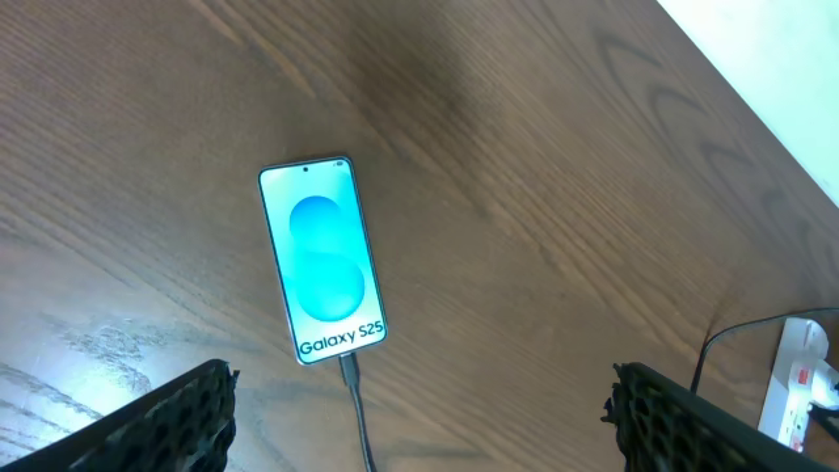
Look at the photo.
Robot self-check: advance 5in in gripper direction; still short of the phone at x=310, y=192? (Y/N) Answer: Y
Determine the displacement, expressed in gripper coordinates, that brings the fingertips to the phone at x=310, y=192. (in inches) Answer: Left by 3.3in; down by 1.4in; forward by 8.8in
